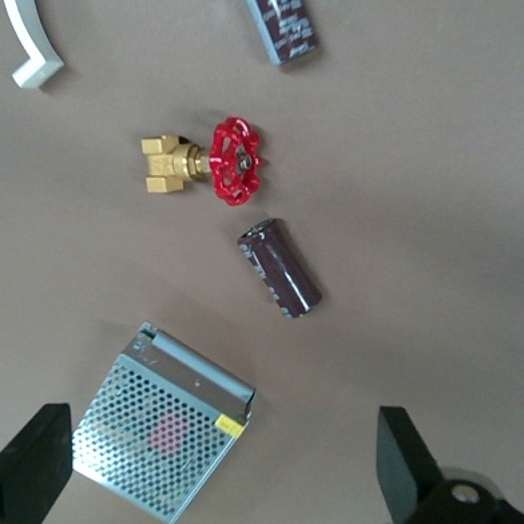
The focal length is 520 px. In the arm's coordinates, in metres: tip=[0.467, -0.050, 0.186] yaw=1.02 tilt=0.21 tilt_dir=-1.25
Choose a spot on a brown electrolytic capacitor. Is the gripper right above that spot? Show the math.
Brown electrolytic capacitor: at (262, 245)
Spot straight below the gripper: (277, 269)
Gap right in the image ≈ -0.009 m
Gap up in the image ≈ 0.015 m
Image right, in the arm's axes = (cos(yaw), sin(yaw)) = (cos(1.02), sin(1.02)) = (0.523, 0.852)
Image up, in the arm's axes = (-sin(yaw), cos(yaw)) = (-0.852, 0.523)
Move = gap right × image right + gap up × image up = -0.009 × (0.523, 0.852) + 0.015 × (-0.852, 0.523) = (-0.017, 0.000) m
Target = tip + move = (0.467, -0.050) + (-0.017, 0.000) = (0.450, -0.050) m
Distance to move = √((-0.017)² + 0.000²) = 0.017 m
Lined up (within 0.02 m)? 0.017 < 0.02, so yes
